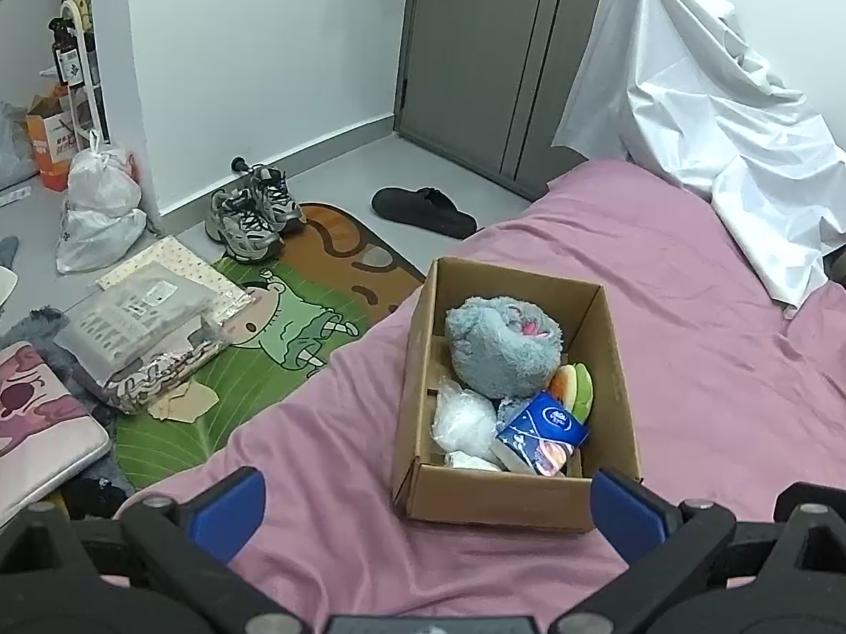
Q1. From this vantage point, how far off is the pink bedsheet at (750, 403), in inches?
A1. 18.5 inches.

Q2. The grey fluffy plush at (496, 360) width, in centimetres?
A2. 8.9 centimetres.

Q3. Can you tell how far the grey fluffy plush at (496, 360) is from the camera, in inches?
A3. 15.9 inches.

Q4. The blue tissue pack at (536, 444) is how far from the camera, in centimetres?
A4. 36.1 centimetres.

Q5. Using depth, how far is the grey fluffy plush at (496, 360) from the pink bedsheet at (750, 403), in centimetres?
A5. 28.8 centimetres.

